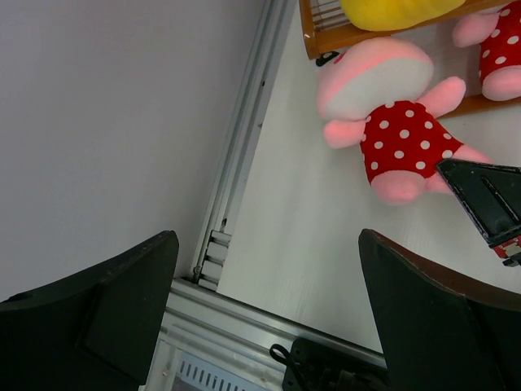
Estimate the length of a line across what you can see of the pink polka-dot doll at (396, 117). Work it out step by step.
Real size ~ 14.4 cm
Opposite edges: (372, 39), (420, 194)
Size in the image = sqrt((420 - 372)**2 + (194 - 39)**2) = 162 px
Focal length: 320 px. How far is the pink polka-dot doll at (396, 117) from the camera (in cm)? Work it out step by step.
Distance = focal length * real size / size in the image = 320 * 14.4 / 162 = 28.4 cm
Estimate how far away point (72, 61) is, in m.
0.29
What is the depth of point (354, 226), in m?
0.42
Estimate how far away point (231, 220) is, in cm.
49.1
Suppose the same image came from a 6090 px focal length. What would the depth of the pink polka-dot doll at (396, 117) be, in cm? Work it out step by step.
Distance = focal length * real size / size in the image = 6090 * 14.4 / 162 = 541.3 cm
